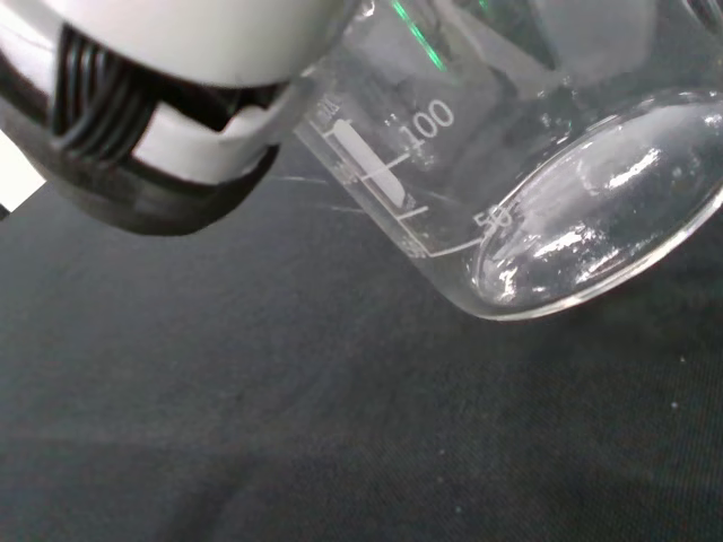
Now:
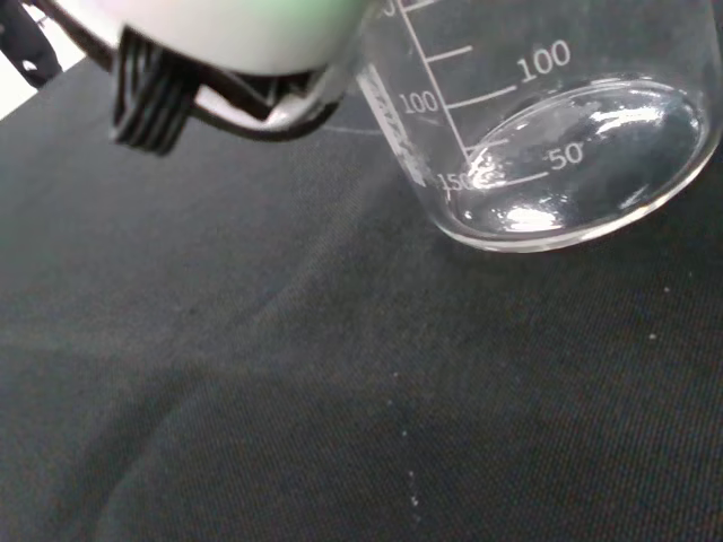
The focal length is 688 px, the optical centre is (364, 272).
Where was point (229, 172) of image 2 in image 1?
[257, 257]
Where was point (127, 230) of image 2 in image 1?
[164, 319]
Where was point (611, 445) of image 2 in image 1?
[649, 510]
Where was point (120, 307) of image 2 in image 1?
[168, 396]
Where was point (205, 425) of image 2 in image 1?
[267, 509]
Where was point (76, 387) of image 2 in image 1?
[136, 478]
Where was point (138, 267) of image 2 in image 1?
[180, 355]
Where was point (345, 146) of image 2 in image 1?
[365, 228]
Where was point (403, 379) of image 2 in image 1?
[451, 456]
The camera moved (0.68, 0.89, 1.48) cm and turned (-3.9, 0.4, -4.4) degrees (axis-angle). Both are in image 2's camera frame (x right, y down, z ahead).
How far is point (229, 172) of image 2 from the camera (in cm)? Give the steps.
In image 1: (257, 257)
Lens distortion: small
Without the rotation = (257, 257) rotated by (3.9, -0.4, 4.4) degrees = (255, 202)
Shift in y = 202 - 172 = 30 px
Pixels from centre = 202 - 272 = -70 px
Depth = (focal length * move down - pixels from centre * move ahead) / shift = (688 * 0.89 - (-70) * 1.48) / 30 = (612.32 - (-103.6)) / 30 = 715.92 / 30 = 23.9 cm
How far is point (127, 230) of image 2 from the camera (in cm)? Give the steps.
In image 1: (164, 319)
Lens distortion: small
Without the rotation = (164, 319) rotated by (3.9, -0.4, 4.4) degrees = (158, 257)
Shift in x = 158 - 127 = 31 px
Pixels from centre = 158 - 364 = -206 px
Depth = (focal length * move right - pixels from centre * move ahead) / shift = (688 * 0.68 - (-206) * 1.48) / 31 = (467.84 - (-304.88)) / 31 = 772.72 / 31 = 24.9 cm
